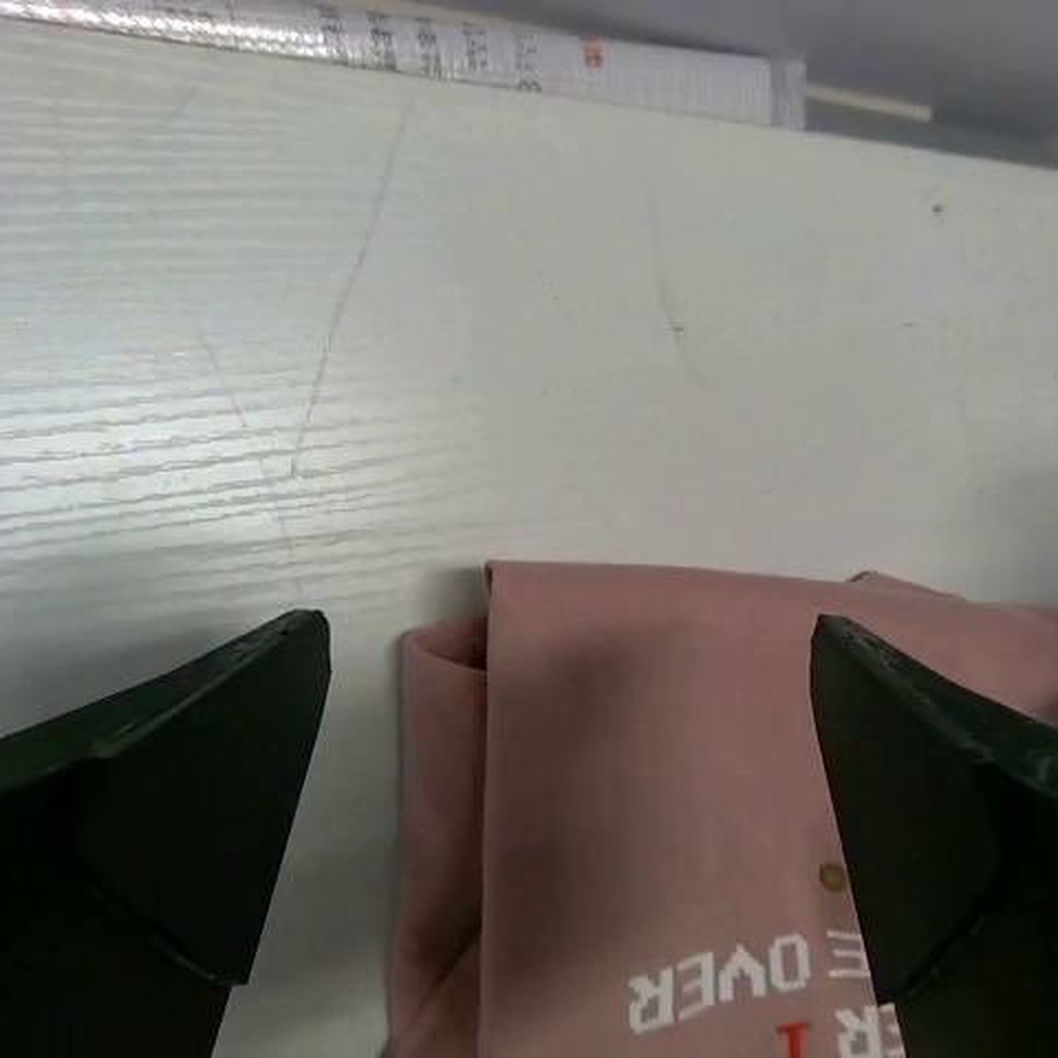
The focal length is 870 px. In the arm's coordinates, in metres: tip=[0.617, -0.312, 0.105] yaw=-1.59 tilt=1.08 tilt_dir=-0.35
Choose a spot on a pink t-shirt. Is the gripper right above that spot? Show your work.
Pink t-shirt: pixel (624, 871)
Spot straight below the gripper: (419, 630)
Gap right in the picture ≈ 0.040 m
Gap up in the picture ≈ -0.056 m
Picture right, in the arm's axes = (cos(yaw), sin(yaw)) = (cos(-1.59), sin(-1.59)) = (-0.019, -1.000)
Picture up, in the arm's axes = (-sin(yaw), cos(yaw)) = (1.000, -0.019)
Move = gap right · picture right + gap up · picture up = 0.040 · (-0.019, -1.000) + (-0.056) · (1.000, -0.019) = (-0.057, -0.039) m
New position = tip + move = (0.617, -0.312) + (-0.057, -0.039) = (0.560, -0.351) m
Length of the move = √((-0.057)² + (-0.039)²) = 0.069 m
Lined up (within 0.02 m)? 0.069 ≥ 0.02, so no
